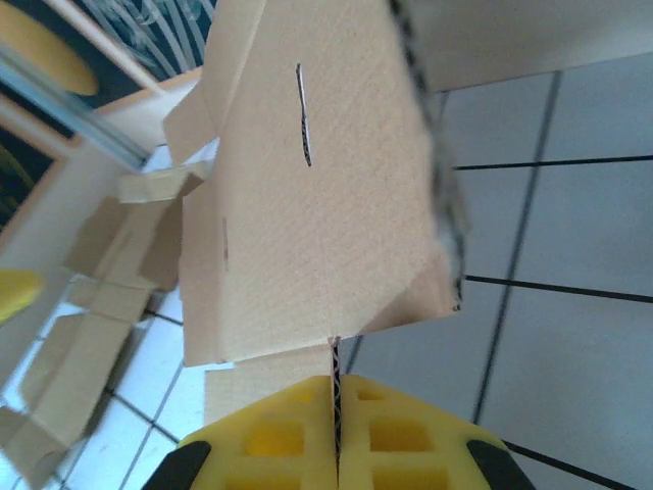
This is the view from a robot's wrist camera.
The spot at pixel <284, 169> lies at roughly 168 millimetres from the camera.
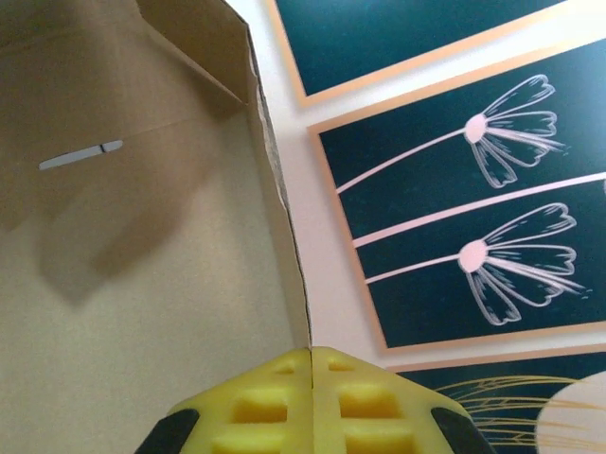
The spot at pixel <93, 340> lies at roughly 165 millimetres from the camera.
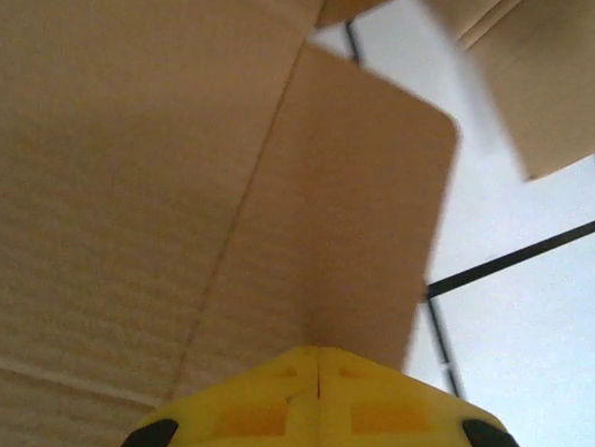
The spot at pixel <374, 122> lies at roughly 135 millimetres from the camera.
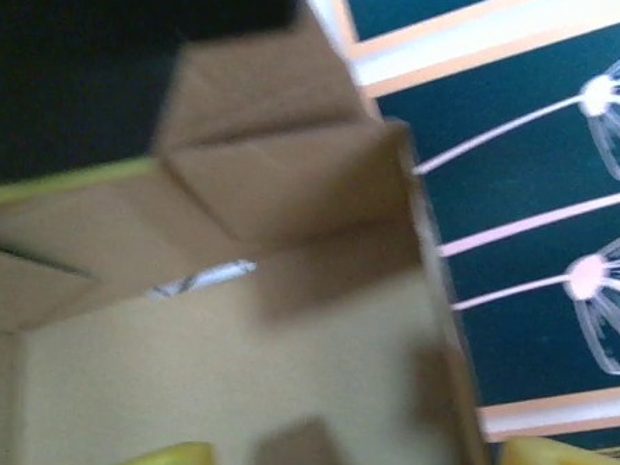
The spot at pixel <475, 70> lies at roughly 422 millimetres from the camera.
